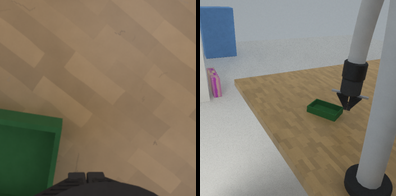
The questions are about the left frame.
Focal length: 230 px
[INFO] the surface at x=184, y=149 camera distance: 166 millimeters
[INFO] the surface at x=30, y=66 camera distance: 141 millimeters
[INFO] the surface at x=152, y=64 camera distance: 152 millimeters
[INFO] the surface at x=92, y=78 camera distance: 148 millimeters
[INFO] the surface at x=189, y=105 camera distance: 160 millimeters
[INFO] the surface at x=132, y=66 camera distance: 150 millimeters
